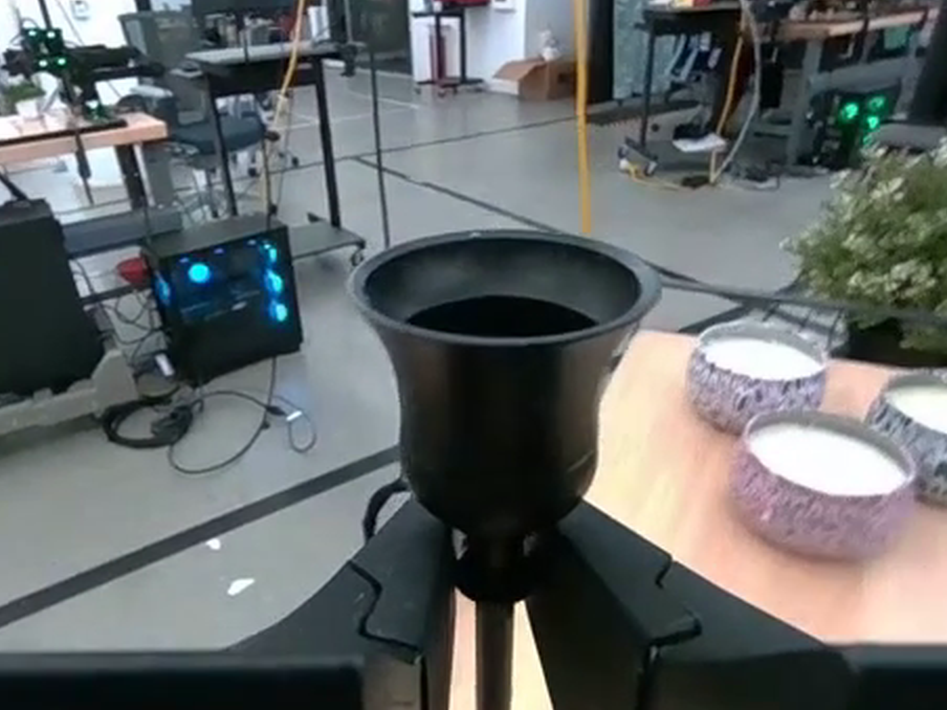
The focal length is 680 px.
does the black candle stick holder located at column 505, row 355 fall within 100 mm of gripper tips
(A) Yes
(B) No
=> A
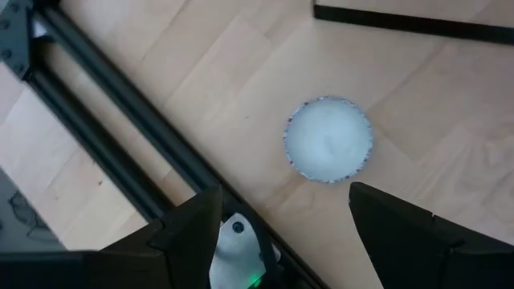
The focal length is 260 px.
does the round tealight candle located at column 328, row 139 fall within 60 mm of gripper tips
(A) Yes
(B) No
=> B
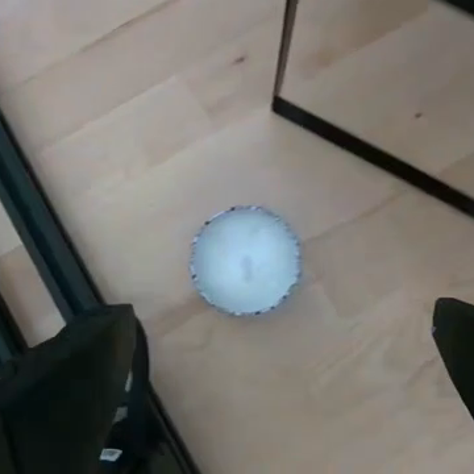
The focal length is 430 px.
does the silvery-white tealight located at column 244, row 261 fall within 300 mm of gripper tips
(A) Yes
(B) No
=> A
